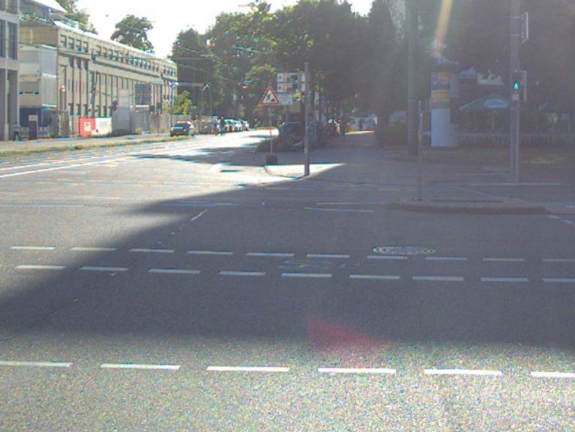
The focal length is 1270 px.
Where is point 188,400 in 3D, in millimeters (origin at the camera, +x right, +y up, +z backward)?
(-542, -975, -7239)

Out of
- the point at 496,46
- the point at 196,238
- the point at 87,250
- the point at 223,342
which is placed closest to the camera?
the point at 223,342

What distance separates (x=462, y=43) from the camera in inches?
1662

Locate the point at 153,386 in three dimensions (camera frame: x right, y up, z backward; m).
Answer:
(-0.79, -0.96, -7.75)

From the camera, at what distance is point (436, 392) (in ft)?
25.2

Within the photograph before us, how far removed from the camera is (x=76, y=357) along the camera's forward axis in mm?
8595

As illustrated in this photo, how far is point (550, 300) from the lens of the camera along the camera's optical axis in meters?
11.4

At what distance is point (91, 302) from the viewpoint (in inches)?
437

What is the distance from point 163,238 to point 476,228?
451cm

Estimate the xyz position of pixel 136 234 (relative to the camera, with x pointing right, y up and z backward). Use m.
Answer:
(-1.98, -0.22, -17.07)

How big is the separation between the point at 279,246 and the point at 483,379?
26.7 ft

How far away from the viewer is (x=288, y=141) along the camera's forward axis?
64.0m

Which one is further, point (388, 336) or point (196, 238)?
point (196, 238)

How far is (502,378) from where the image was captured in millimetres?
7923

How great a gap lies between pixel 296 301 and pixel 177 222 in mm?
7705

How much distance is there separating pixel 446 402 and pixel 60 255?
805 centimetres

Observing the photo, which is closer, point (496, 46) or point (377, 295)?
point (377, 295)

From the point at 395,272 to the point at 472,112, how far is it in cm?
6458

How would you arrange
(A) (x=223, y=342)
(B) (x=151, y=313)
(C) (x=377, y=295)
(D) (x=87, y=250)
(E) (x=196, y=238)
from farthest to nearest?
(E) (x=196, y=238) > (D) (x=87, y=250) > (C) (x=377, y=295) > (B) (x=151, y=313) > (A) (x=223, y=342)

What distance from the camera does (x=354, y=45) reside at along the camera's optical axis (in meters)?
73.2

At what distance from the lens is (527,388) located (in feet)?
24.8

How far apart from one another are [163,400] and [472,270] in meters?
6.98

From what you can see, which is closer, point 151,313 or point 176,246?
point 151,313
